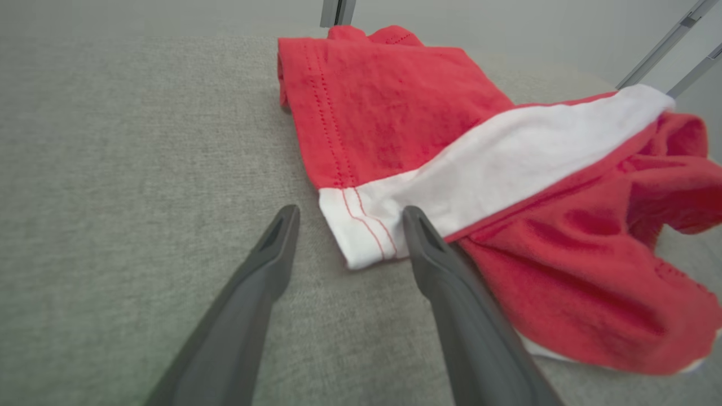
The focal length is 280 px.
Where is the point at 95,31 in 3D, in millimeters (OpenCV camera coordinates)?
(-167, -103, 162)

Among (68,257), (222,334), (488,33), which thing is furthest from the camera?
(488,33)

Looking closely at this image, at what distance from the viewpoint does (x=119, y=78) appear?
5.42 inches

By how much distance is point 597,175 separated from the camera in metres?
0.11

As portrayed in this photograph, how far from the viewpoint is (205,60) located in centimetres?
16.6

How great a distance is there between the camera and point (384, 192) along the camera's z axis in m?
0.11

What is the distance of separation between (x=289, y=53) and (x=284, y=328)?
0.387 ft

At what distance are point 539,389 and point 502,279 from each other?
0.185ft

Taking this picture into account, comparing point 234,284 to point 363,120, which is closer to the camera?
point 234,284

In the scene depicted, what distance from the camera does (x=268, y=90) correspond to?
0.16m

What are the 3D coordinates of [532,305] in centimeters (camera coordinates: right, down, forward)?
(6.1, 3.9, 9.8)

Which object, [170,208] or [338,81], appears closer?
[170,208]

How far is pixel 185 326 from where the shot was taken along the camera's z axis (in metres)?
0.08

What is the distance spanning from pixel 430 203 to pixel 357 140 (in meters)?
0.04

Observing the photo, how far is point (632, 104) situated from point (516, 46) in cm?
67.6

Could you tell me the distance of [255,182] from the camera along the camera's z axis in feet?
0.38

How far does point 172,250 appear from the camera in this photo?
91 mm

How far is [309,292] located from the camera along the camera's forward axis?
0.10 meters

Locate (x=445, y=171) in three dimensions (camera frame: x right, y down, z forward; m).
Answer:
(0.032, -0.009, 0.107)

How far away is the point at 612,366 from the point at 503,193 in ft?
0.23

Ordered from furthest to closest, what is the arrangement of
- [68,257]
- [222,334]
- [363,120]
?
[363,120]
[68,257]
[222,334]

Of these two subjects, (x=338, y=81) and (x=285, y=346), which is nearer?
(x=285, y=346)

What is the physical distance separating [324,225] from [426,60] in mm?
91
